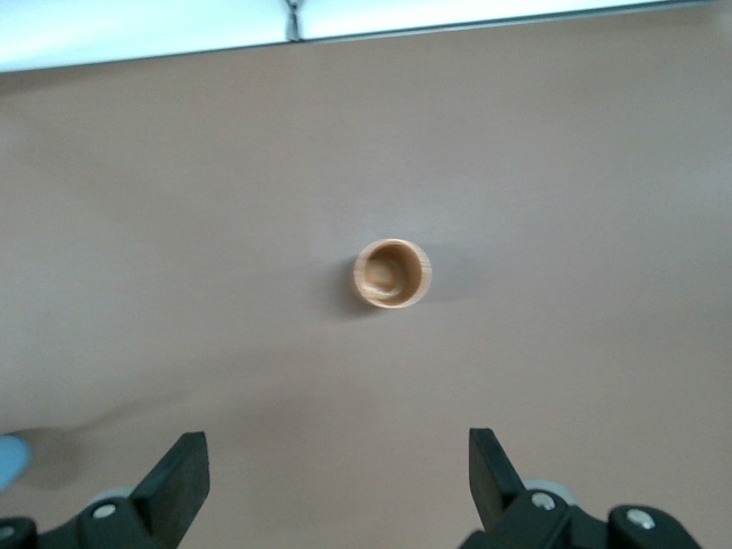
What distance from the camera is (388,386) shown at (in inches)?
24.76

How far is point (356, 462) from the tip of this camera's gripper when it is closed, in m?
0.502

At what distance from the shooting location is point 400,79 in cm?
63.8

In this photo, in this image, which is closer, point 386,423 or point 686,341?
point 386,423

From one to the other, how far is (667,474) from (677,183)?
0.441 metres

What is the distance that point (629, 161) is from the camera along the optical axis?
0.666 metres

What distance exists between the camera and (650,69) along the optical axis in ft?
2.199

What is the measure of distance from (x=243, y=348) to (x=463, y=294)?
321 mm

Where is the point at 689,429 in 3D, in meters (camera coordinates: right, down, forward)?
(0.486, 0.233, 0.665)

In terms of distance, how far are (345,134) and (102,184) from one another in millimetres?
342

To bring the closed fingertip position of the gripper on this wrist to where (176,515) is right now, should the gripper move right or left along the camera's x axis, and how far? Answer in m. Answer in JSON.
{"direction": "left", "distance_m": 0.043}

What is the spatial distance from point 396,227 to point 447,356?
0.656 feet

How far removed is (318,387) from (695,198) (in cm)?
63.9

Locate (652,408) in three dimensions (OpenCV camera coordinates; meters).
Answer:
(0.428, 0.200, 0.661)

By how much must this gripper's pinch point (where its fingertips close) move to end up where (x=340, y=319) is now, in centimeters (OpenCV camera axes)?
(-3.0, 0.1, 46.1)

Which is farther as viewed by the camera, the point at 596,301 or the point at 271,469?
the point at 596,301

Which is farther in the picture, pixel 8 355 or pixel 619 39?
pixel 619 39

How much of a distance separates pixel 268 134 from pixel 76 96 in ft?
0.864

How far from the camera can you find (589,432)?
65.2cm

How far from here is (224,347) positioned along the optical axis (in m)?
0.610

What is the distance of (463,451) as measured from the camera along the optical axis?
0.636 meters

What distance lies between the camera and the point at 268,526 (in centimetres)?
61.0

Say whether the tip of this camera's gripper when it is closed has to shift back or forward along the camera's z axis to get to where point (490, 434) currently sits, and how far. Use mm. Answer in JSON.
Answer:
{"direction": "back", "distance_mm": 23}

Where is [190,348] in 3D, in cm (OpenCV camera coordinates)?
(-24.5, 9.9, 60.6)

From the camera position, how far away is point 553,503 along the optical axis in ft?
0.333
